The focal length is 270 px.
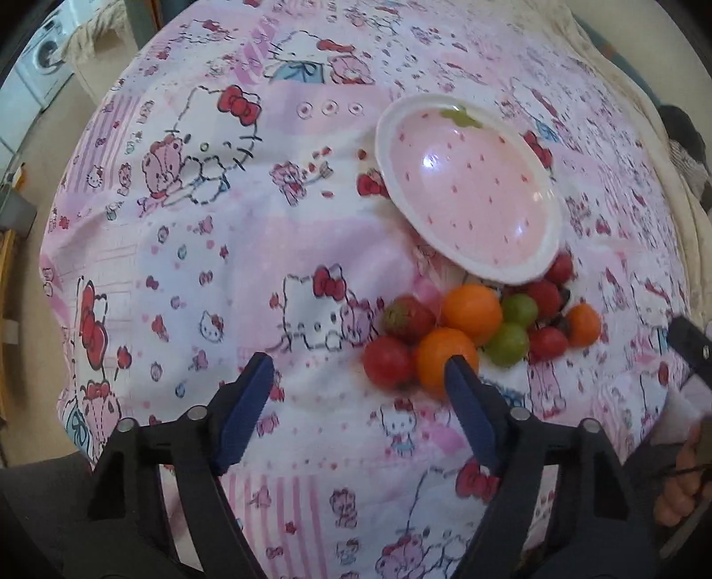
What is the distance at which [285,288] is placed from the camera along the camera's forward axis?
160mm

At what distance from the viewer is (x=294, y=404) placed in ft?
0.506

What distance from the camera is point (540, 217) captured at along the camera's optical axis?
228 millimetres

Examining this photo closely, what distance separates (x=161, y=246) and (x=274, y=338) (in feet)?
0.298

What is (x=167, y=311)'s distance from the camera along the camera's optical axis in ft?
0.426

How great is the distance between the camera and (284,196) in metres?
0.175

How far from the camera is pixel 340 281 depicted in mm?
173

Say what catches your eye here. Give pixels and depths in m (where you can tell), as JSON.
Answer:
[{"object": "washing machine", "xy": [44, 63]}, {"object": "strawberry", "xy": [407, 316], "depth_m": 0.162}, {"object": "pink strawberry-pattern plate", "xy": [540, 267], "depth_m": 0.197}]

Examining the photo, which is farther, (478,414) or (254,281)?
(254,281)

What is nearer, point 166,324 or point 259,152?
point 166,324

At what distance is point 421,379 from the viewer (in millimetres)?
151

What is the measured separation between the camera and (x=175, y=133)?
16.1 cm

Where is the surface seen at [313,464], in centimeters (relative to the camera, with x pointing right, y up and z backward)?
(-2.5, -10.2, -13.1)

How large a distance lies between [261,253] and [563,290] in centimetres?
25.4

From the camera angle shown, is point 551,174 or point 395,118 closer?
point 395,118

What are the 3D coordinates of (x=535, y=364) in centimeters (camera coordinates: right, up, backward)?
(14.5, -6.4, -18.4)

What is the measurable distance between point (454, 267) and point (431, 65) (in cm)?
27.3

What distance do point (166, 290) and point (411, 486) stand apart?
185mm
